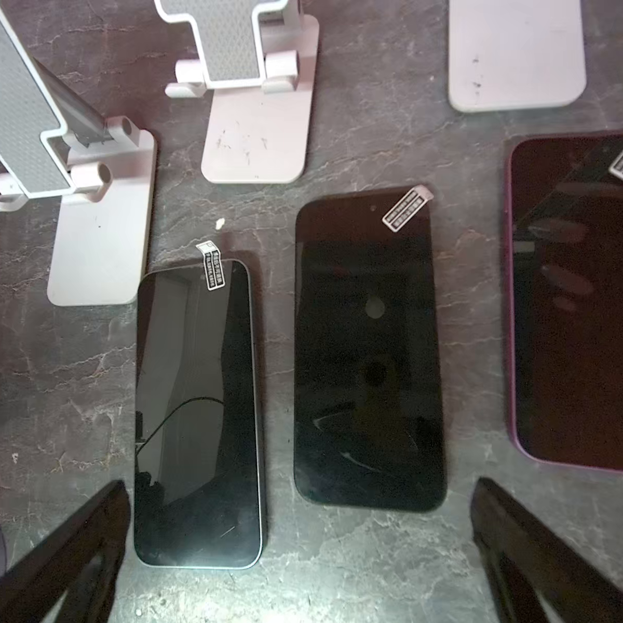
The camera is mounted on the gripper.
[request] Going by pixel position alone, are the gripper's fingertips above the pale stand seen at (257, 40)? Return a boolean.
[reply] False.
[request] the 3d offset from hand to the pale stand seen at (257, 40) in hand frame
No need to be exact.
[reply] 2 centimetres to the left / 12 centimetres up / 14 centimetres forward.
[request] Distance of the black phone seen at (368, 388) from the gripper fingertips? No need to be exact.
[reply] Roughly 9 centimetres.
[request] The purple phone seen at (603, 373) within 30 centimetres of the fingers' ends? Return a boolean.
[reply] True
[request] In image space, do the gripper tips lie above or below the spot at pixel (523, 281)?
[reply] Below.
